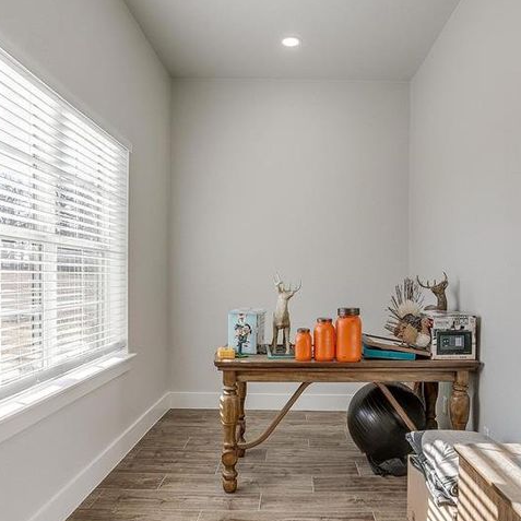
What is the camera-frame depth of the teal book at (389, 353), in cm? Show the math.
Edges: (362, 352), (417, 356)
True span across the view ≈ 28.4 cm
Apparent span = √((417 − 362)² + (356 − 352)²) = 55 px
Focal length ≈ 540 px
Depth = focal length × true span ÷ apparent span = 540 × 28.4 ÷ 55 = 278.8 cm
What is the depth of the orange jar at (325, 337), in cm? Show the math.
Edges: (324, 317), (324, 361)
True span across the view ≈ 22.9 cm
Apparent span = 361 − 317 = 44 px
Depth = focal length × true span ÷ apparent span = 540 × 22.9 ÷ 44 = 281.0 cm
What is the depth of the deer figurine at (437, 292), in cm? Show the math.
Edges: (443, 271), (443, 311)
True span across the view ≈ 23.5 cm
Apparent span = 311 − 271 = 40 px
Depth = focal length × true span ÷ apparent span = 540 × 23.5 ÷ 40 = 317.2 cm
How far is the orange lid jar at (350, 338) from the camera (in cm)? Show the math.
Edges: (348, 307), (349, 362)
True span across the view ≈ 28.1 cm
Apparent span = √((349 − 348)² + (362 − 307)²) = 55 px
Depth = focal length × true span ÷ apparent span = 540 × 28.1 ÷ 55 = 275.9 cm
